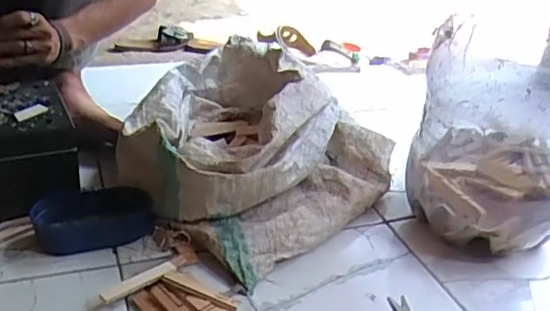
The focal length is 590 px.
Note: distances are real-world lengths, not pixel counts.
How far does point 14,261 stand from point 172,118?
0.30 metres

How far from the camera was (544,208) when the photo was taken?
0.78 metres

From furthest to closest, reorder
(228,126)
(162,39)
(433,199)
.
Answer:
1. (162,39)
2. (228,126)
3. (433,199)

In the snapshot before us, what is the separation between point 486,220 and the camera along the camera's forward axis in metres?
0.78

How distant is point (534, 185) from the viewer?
778 mm

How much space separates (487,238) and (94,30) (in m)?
0.72

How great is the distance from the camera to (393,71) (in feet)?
5.05

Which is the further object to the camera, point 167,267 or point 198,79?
point 198,79

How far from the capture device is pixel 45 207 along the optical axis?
0.81 m

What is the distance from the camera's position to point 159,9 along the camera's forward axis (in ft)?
6.81

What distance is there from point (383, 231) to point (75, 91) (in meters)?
0.58

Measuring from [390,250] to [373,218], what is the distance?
75 millimetres

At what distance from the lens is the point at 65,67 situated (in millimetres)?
1044

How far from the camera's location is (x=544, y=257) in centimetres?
83.9

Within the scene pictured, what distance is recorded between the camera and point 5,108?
0.85 m

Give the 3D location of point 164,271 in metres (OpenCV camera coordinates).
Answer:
(-0.139, 0.145, 0.746)

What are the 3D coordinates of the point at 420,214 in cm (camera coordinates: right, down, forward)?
(21.7, 8.9, 88.8)

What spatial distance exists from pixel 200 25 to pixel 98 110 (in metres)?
1.11

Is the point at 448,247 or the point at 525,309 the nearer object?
the point at 525,309

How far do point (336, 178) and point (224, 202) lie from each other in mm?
199

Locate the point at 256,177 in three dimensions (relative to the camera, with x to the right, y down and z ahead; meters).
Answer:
(-0.025, 0.029, 0.777)

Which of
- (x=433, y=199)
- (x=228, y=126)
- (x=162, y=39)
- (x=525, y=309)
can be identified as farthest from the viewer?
(x=162, y=39)

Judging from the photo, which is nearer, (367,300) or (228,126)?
(367,300)
